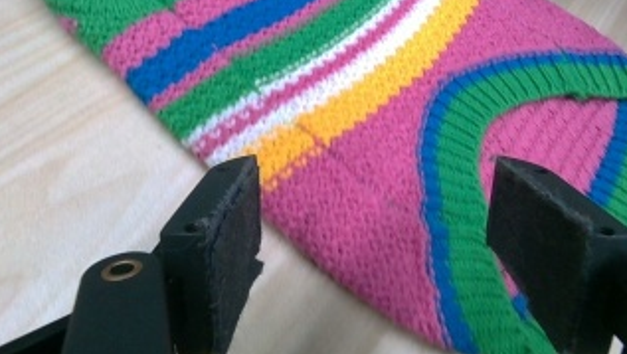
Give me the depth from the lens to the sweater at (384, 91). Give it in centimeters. approx. 15.8 centimeters
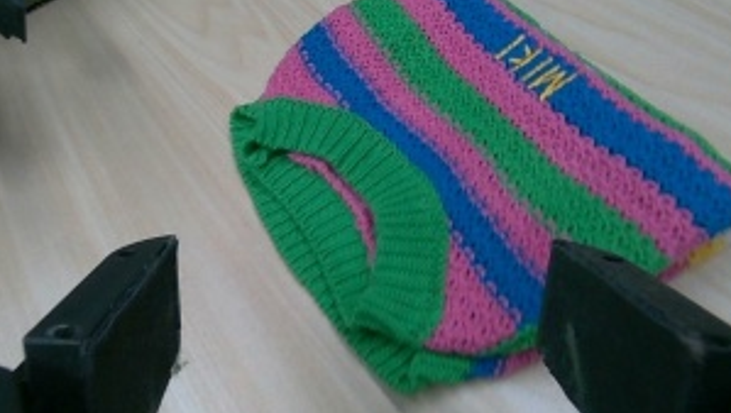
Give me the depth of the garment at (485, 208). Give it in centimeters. approx. 18.2 centimeters
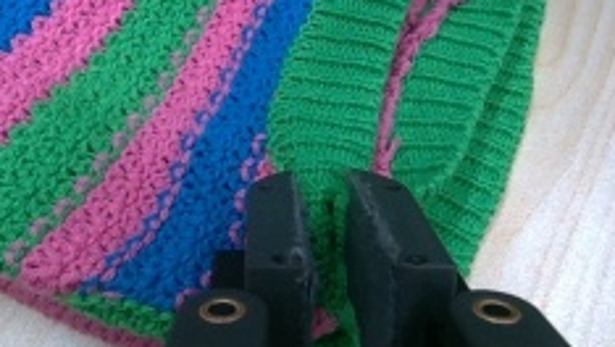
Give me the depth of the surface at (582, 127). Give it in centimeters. approx. 14.4 centimeters
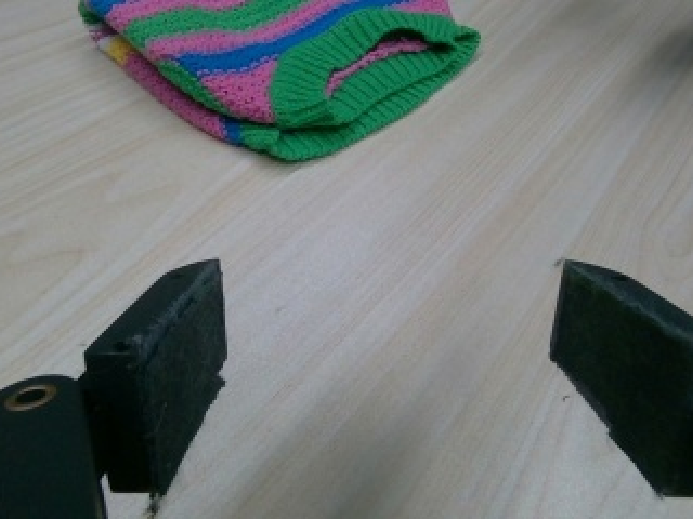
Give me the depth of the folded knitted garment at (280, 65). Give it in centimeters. approx. 20.7 centimeters
